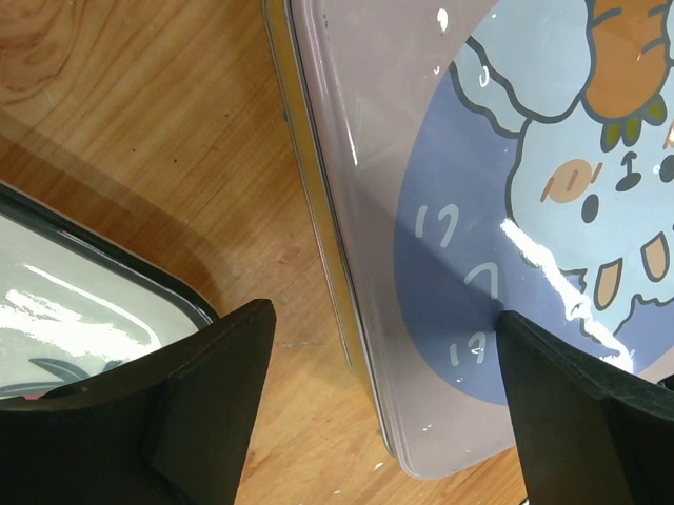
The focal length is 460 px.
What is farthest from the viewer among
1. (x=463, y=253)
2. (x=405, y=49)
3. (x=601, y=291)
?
(x=601, y=291)

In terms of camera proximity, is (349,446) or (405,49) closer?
(405,49)

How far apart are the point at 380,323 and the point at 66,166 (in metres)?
0.107

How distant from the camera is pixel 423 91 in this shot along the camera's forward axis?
100 mm

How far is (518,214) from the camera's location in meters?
0.122

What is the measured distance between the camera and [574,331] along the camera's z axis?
150mm

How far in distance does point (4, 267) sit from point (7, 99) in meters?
0.052

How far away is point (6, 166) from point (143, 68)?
4.9 centimetres

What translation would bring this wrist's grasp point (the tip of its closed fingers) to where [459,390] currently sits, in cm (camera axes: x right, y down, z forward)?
(2.6, 2.7, 0.1)

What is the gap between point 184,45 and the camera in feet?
0.463

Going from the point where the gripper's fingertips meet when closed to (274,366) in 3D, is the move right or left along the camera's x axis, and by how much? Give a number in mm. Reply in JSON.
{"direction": "left", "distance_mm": 42}

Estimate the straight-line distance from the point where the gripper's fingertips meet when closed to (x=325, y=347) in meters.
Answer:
0.063

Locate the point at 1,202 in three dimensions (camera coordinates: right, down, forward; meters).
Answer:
(-0.089, -0.013, 0.131)

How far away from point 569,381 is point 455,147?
0.059m

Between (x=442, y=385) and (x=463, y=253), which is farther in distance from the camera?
(x=442, y=385)

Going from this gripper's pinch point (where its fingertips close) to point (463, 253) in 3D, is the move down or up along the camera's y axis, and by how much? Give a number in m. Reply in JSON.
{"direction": "up", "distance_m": 0.020}

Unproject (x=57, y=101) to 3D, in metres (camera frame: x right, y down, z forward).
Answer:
(-0.080, -0.044, 0.140)

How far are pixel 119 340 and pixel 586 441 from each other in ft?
0.510

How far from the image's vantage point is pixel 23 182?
14.6cm

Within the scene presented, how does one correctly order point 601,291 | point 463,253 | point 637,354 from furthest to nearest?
point 637,354
point 601,291
point 463,253

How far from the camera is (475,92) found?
0.344ft

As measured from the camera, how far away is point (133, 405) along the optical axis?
0.234 feet

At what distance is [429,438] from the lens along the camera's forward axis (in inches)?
6.13

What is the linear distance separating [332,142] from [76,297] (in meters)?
0.113

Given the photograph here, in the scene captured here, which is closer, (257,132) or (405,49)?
(405,49)

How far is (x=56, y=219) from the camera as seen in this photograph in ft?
0.450

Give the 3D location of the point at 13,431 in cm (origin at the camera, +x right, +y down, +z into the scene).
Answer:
(-3.3, 1.9, 5.0)
